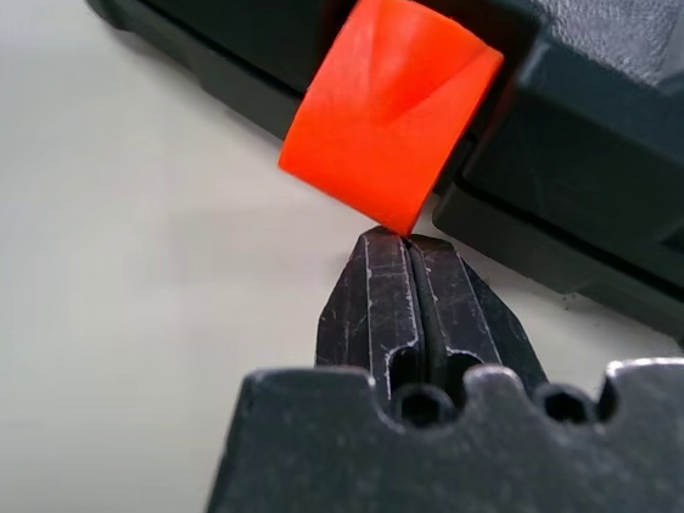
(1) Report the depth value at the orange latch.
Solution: Its depth is about 8.1 cm.
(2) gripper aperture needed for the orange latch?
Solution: Close to 2.7 cm.
